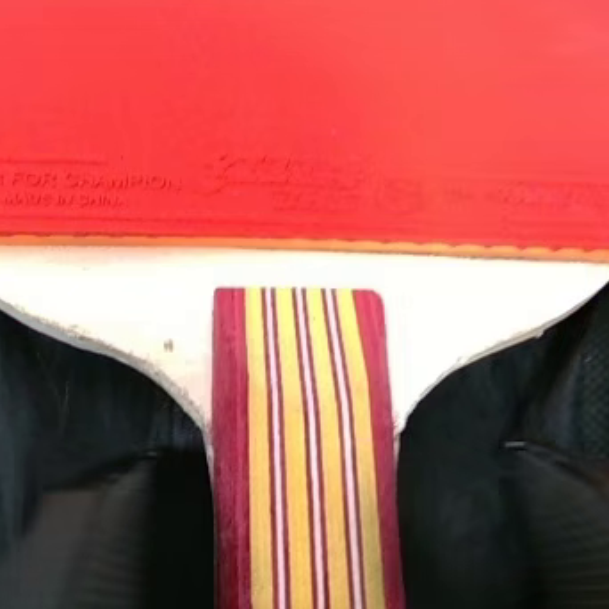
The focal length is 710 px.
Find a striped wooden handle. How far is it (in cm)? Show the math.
Position in the image: (300, 519)
Edge pixels: (218, 561), (397, 561)
Span in pixels = 397 - 218 = 179 px
Physical span: about 2.3 cm
Distance from the camera = focal length * physical span / span in pixels = 710 * 2.3 / 179 = 9.1 cm
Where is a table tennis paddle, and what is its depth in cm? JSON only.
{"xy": [271, 107], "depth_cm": 11.9}
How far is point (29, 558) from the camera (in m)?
0.071
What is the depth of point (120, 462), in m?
0.104
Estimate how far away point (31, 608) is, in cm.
6.6
